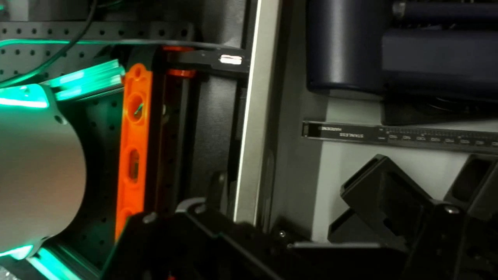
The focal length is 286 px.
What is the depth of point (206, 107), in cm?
28.4
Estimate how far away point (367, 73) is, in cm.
19.7
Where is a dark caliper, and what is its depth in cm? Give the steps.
Pixel: (400, 136)
Edges: (399, 146), (401, 126)
Size in the image = √((401 − 399)² + (146 − 126)²) = 20 px
True size ≈ 1.7 cm
Distance = focal length × true size / size in the image = 286 × 1.7 / 20 = 24.3 cm
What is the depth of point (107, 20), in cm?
31.4
